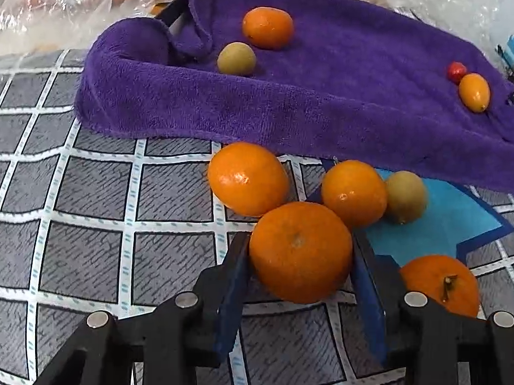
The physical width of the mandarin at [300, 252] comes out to 0.037m.
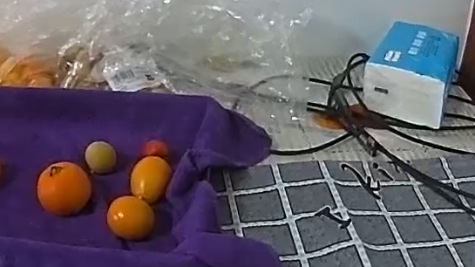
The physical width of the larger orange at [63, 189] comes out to 0.044m.
